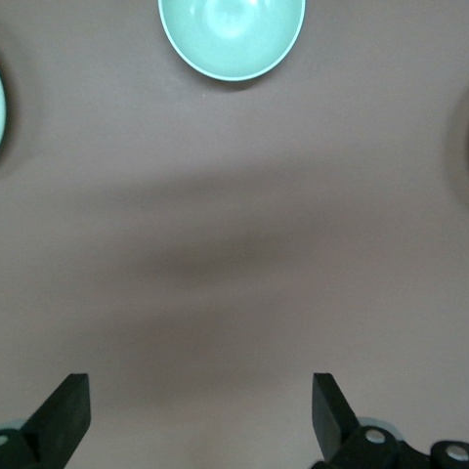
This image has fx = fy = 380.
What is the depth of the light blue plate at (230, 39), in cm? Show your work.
Physical size ≈ 12.0 cm
Opposite edges: (170, 40), (294, 40)
Apparent size = 294 - 170 = 124 px
Depth = focal length * physical size / apparent size = 380 * 12.0 / 124 = 36.8 cm
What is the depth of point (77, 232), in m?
0.45
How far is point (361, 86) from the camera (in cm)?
42.4
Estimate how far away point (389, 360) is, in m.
0.54
